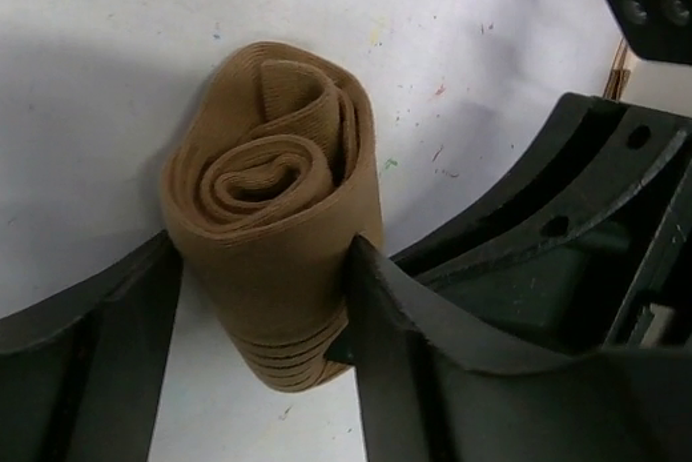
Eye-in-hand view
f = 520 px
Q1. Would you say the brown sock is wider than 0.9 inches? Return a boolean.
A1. true

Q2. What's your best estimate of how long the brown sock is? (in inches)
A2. about 4.2 inches

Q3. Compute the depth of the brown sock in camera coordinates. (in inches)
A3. about 5.4 inches

